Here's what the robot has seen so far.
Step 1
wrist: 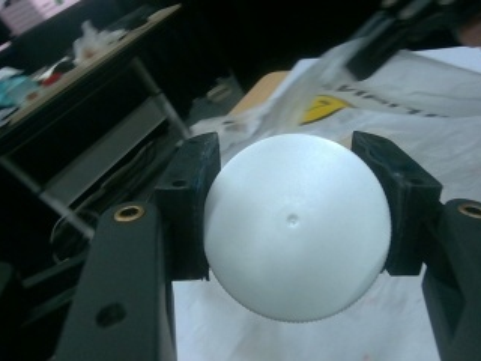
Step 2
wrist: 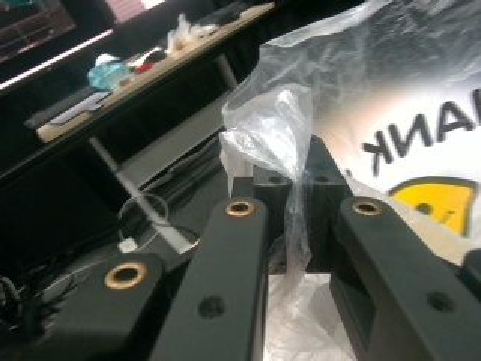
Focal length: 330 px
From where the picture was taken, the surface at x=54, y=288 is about 1.691 meters away.
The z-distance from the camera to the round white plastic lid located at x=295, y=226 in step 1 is 0.076 meters.
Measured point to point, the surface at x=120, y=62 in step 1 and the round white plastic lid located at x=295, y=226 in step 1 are 1.272 meters apart.
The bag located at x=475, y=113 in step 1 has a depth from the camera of 0.354 meters.
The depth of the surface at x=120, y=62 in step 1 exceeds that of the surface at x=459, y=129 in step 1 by 0.847 meters.
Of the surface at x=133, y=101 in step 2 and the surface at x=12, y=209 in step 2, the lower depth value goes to the surface at x=133, y=101 in step 2.
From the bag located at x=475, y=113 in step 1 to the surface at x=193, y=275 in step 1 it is 0.405 meters.
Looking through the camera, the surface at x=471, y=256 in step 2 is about 0.060 meters away.
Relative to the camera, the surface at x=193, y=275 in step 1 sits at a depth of 0.083 meters.
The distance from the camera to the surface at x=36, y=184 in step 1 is 1.482 meters.
